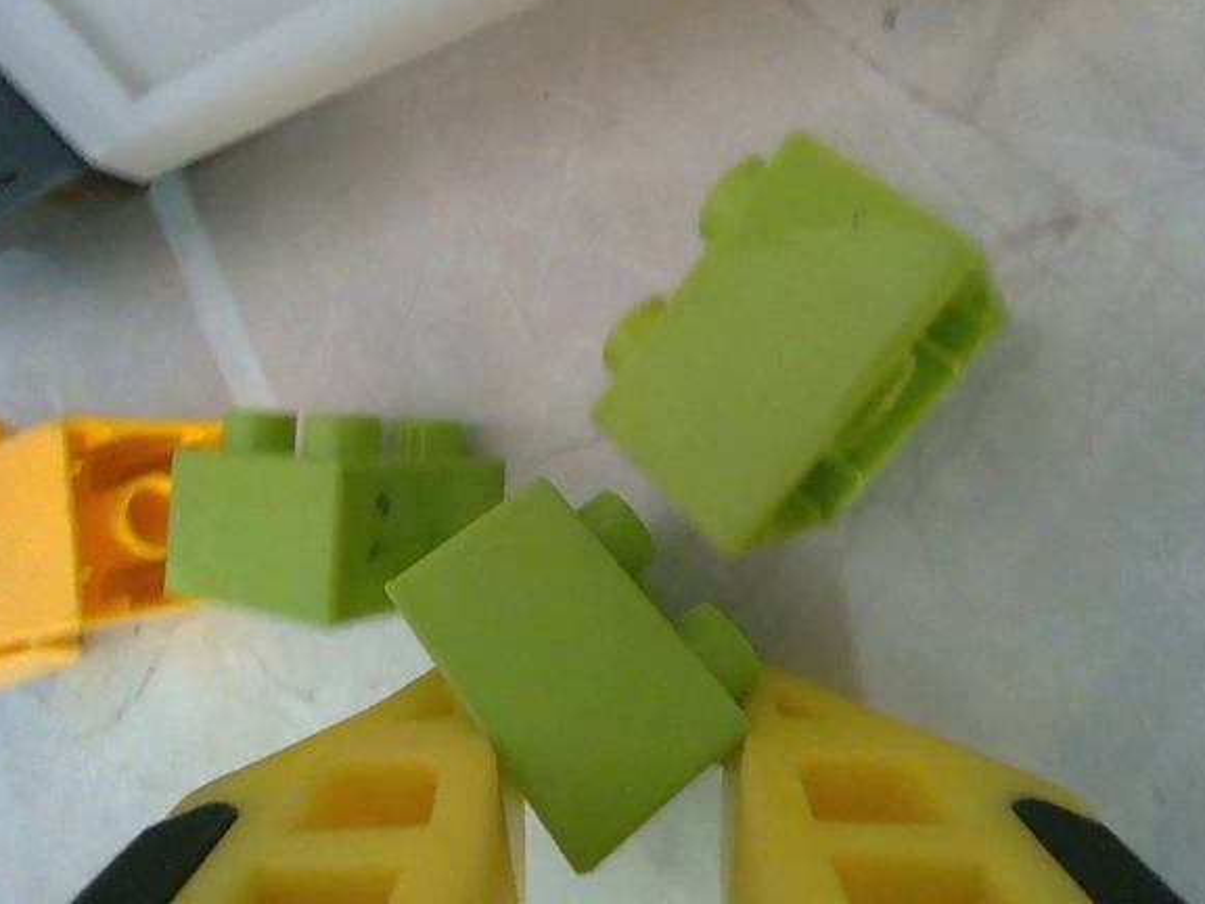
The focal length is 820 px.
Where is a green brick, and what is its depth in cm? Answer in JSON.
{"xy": [833, 306], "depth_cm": 6.6}
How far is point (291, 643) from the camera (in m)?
0.14
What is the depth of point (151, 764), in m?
0.16
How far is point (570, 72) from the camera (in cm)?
11.7
